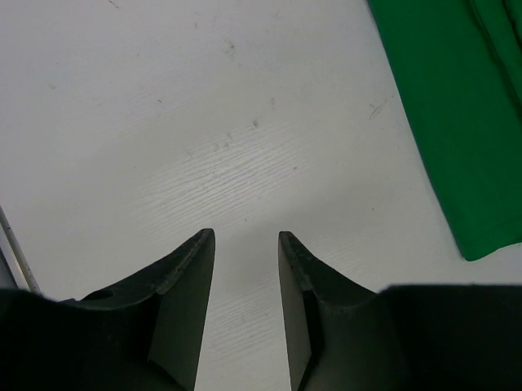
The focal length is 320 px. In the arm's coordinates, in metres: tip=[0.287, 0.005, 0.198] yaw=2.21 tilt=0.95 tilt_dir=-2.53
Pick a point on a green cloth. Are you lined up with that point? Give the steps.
Green cloth: pixel (453, 53)
Where the gripper would land, going straight down: (246, 228)
Gap right in the picture ≈ 0.221 m
Gap up in the picture ≈ 0.187 m
Picture right, in the arm's axes = (cos(yaw), sin(yaw)) = (cos(2.21), sin(2.21)) = (-0.597, 0.803)
Picture up, in the arm's axes = (-sin(yaw), cos(yaw)) = (-0.803, -0.597)
Move = gap right × picture right + gap up × picture up = 0.221 × (-0.597, 0.803) + 0.187 × (-0.803, -0.597) = (-0.282, 0.066) m
Target = tip + move = (0.287, 0.005) + (-0.282, 0.066) = (0.005, 0.071) m
Length of the move = √((-0.282)² + 0.066²) = 0.290 m
Lined up (within 0.02 m)? 0.290 ≥ 0.02, so no
